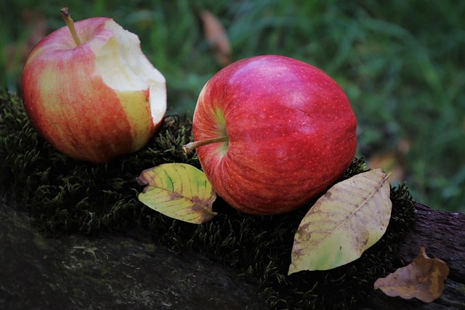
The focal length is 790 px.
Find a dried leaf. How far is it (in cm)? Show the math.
Position in the image: (343, 223)
Endpoints: (289, 274), (387, 177)
Apparent size = √((387 − 289)² + (274 − 177)²) = 138 px
Real size ≈ 6.3 cm
Distance = focal length × real size / apparent size = 790 × 6.3 / 138 = 36.1 cm
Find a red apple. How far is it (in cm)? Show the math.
Position in the image: (273, 133)
Endpoints: (184, 147), (356, 128)
Apparent size = √((356 − 184)² + (147 − 128)²) = 173 px
Real size ≈ 8.0 cm
Distance = focal length × real size / apparent size = 790 × 8.0 / 173 = 36.5 cm
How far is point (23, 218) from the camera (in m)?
0.414
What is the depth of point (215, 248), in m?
0.384
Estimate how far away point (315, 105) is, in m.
0.366
